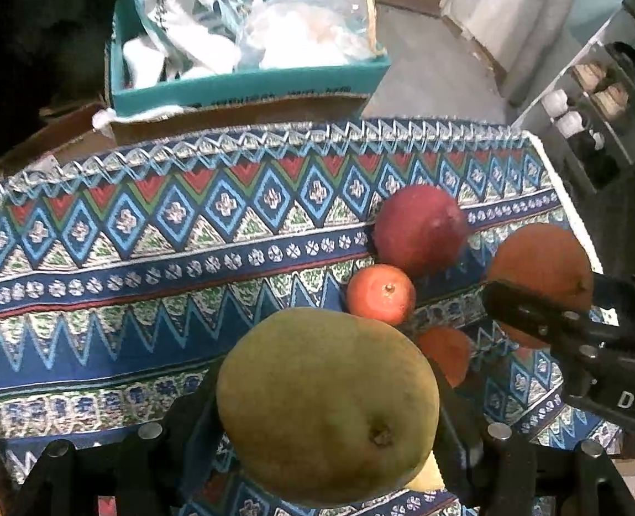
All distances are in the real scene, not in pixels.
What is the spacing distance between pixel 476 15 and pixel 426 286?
169.1cm

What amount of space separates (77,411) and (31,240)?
11.9 cm

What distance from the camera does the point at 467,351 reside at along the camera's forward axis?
216 mm

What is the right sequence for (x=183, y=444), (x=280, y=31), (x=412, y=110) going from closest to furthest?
(x=183, y=444) < (x=280, y=31) < (x=412, y=110)

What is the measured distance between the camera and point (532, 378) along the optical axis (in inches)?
10.19

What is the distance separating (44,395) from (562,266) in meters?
0.296

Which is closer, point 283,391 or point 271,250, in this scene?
point 283,391

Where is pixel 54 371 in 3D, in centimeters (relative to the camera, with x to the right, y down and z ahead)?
(-16.2, 6.7, 15.3)

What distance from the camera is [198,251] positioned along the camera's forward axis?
0.224 metres

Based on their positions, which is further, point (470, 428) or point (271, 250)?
point (271, 250)

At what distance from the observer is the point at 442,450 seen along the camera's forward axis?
0.074 metres

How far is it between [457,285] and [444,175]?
0.361 feet

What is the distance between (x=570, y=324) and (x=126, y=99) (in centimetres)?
39.6

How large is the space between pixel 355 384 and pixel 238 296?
16.2 cm

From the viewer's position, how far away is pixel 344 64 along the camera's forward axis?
1.276 feet

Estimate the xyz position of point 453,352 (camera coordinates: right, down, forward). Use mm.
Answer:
(92, 63, 211)

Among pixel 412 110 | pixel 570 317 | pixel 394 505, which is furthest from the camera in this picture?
pixel 412 110

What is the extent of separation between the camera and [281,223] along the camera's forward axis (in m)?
0.247

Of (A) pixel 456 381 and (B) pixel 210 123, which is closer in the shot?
(A) pixel 456 381

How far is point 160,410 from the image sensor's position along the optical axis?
0.177 m

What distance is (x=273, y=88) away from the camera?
1.180ft

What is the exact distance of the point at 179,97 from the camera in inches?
12.38

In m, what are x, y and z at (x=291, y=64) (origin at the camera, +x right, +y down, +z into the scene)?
(-0.032, -0.237, 0.368)
